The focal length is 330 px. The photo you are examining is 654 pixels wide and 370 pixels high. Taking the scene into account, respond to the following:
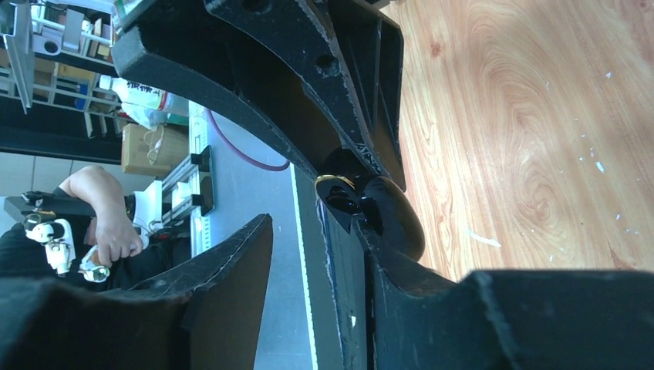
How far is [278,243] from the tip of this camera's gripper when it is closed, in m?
0.423

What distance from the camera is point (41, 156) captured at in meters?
3.413

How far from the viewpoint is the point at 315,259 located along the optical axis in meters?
0.481

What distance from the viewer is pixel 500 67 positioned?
1.020ft

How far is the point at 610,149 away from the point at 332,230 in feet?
1.016

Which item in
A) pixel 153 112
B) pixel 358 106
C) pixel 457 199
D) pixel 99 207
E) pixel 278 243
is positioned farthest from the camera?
pixel 153 112

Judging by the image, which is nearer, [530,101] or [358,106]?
[358,106]

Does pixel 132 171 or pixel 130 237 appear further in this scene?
pixel 132 171

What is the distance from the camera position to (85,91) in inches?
166.39

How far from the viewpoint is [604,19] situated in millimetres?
255

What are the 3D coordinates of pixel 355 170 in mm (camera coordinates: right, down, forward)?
(14, -5, 144)

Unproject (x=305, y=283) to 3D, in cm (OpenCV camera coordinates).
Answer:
(-2.7, 14.9, 49.2)

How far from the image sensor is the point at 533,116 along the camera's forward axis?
0.286 metres

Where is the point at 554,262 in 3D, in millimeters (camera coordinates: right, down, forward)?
(186, 64, 263)

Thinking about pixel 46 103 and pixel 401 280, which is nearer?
pixel 401 280

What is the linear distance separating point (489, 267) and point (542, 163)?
0.102m

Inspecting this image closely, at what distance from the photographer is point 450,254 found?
0.331 m

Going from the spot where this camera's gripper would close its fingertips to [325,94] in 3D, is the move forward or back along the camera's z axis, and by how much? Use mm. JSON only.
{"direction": "back", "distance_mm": 29}

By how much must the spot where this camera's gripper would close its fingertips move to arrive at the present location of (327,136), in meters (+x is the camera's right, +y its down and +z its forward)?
(0.008, -0.042, 0.019)

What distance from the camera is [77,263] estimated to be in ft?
2.281

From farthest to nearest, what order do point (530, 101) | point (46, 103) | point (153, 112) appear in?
point (46, 103), point (153, 112), point (530, 101)

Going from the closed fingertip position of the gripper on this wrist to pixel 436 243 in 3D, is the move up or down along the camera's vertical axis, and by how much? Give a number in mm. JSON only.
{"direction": "down", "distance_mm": 44}

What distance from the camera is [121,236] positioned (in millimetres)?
708

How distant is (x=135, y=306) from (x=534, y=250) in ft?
1.016

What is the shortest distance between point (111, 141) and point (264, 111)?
4735 mm

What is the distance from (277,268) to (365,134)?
460 millimetres

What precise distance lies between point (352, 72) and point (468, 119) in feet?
0.789
